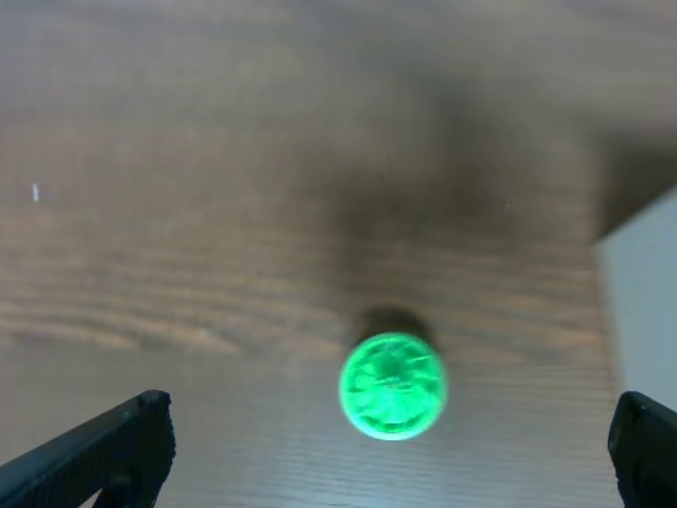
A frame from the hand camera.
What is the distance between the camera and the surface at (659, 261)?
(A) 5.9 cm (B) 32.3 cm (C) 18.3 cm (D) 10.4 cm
C
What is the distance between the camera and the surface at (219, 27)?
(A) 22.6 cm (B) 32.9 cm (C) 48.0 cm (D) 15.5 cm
B
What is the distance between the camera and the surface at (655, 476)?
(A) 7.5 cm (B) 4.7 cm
A
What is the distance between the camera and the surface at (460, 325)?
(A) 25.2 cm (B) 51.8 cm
A
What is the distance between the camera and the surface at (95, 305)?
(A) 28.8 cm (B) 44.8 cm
A
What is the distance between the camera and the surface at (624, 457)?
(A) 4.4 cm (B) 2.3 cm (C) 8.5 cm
C
